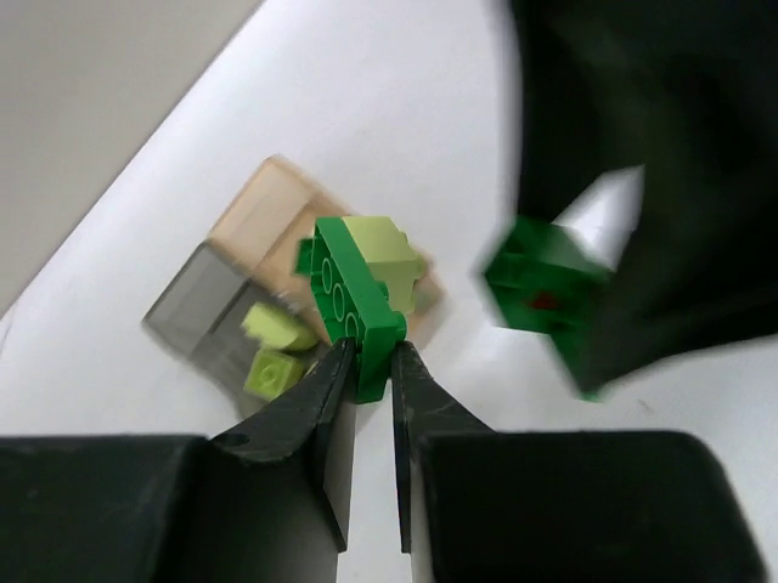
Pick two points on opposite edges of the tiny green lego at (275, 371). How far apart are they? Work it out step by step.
Actual size ≈ 3.5 cm
Endpoints: (266, 398), (282, 353)
Apparent size = √((282 − 266)² + (398 − 353)²) = 48 px
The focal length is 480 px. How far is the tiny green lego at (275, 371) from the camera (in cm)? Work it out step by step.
Depth = focal length × actual size / apparent size = 480 × 3.5 / 48 = 35.0 cm
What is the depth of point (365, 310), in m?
0.135
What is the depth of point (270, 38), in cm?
48.1
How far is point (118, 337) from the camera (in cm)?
43.9
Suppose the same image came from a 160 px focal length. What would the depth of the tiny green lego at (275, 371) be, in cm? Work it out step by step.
Depth = focal length × actual size / apparent size = 160 × 3.5 / 48 = 11.7 cm
